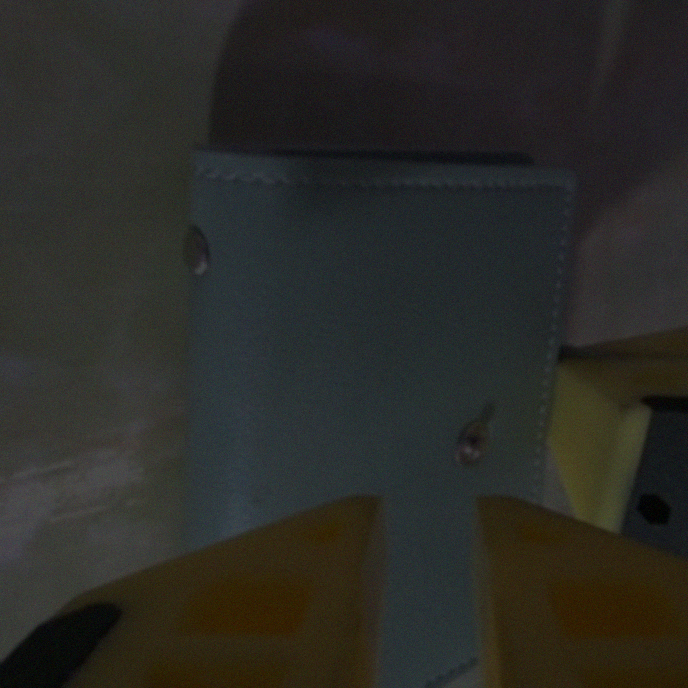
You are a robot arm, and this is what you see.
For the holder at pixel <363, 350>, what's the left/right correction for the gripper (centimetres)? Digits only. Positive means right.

-1.1

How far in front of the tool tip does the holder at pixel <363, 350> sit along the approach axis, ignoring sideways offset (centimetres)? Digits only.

2.9

